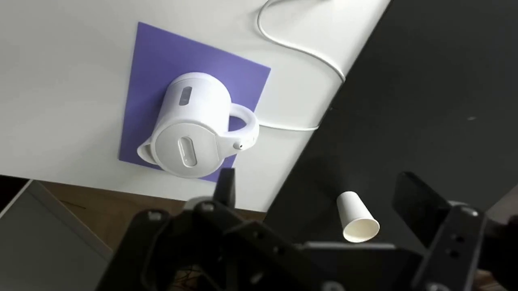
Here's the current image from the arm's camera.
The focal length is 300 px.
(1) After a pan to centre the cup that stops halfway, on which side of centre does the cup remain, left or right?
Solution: right
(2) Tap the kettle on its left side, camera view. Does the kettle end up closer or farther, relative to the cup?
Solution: closer
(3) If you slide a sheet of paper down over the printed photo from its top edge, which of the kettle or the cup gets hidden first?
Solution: the kettle
